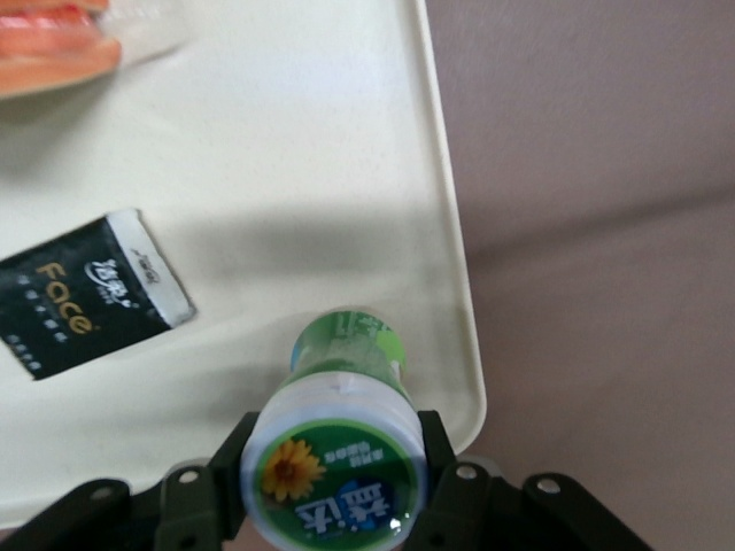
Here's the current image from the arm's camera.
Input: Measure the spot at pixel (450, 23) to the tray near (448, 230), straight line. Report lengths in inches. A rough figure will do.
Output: 3 in
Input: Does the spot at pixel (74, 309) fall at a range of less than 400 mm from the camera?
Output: yes
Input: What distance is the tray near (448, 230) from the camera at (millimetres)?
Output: 193 mm
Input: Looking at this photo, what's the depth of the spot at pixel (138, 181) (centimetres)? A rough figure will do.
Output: 19 cm
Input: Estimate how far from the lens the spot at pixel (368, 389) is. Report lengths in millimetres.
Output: 127 mm
